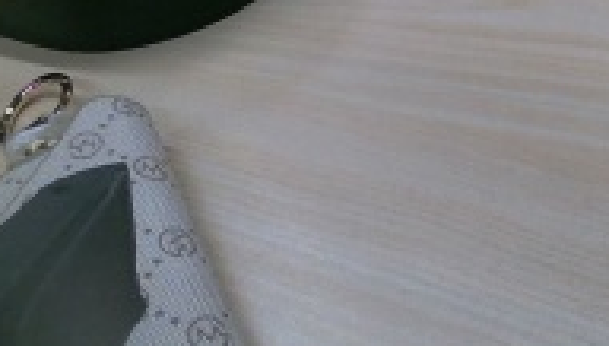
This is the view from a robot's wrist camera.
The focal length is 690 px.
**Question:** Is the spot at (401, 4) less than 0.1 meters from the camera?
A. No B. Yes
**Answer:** A

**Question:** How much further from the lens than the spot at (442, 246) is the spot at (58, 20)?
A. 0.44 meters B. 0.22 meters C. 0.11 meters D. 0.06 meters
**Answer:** D

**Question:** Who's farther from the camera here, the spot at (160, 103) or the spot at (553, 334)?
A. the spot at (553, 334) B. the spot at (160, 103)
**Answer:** B

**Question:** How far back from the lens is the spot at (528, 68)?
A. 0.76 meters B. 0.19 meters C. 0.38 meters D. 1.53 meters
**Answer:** B

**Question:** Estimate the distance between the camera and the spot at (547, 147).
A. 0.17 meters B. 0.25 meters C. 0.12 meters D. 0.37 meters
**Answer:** A

